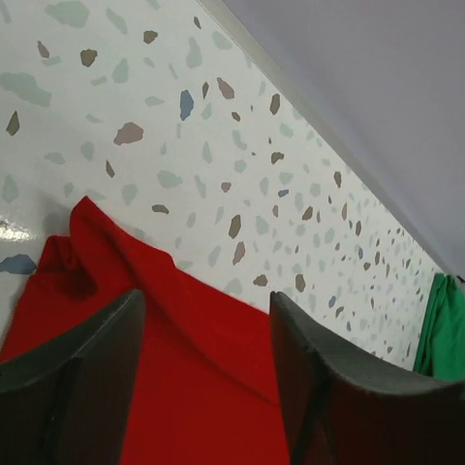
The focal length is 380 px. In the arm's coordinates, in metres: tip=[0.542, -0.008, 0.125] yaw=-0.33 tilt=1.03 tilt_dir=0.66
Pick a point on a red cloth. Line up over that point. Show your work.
Red cloth: pixel (205, 407)
Where the gripper would land: (91, 270)
Offset right in the picture ≈ 0.098 m
Offset up in the picture ≈ -0.121 m
Picture right, in the arm's axes = (cos(yaw), sin(yaw)) = (cos(-0.33), sin(-0.33)) = (0.946, -0.324)
Picture up, in the arm's axes = (-sin(yaw), cos(yaw)) = (0.324, 0.946)
Move = offset right · picture right + offset up · picture up = 0.098 · (0.946, -0.324) + (-0.121) · (0.324, 0.946) = (0.054, -0.146) m
Target = tip + move = (0.542, -0.008) + (0.054, -0.146) = (0.596, -0.154) m
Length of the move = √(0.054² + (-0.146)²) = 0.156 m
Lined up before the move (within 0.02 m)? 0.156 ≥ 0.02, so no
